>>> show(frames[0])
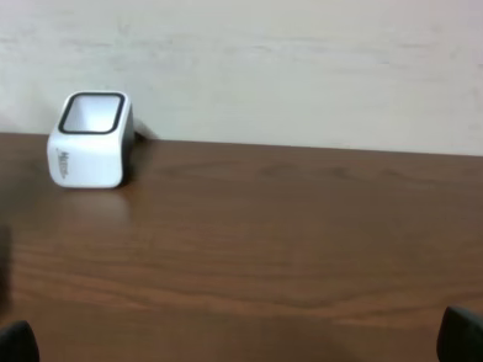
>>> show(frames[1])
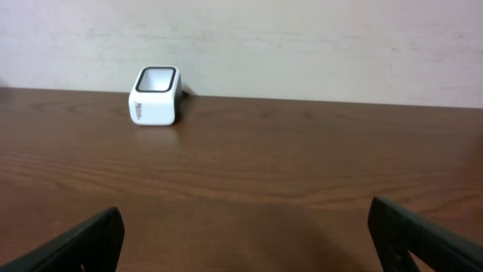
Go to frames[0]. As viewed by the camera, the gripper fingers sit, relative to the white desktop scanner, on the right.
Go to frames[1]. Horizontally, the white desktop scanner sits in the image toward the left.
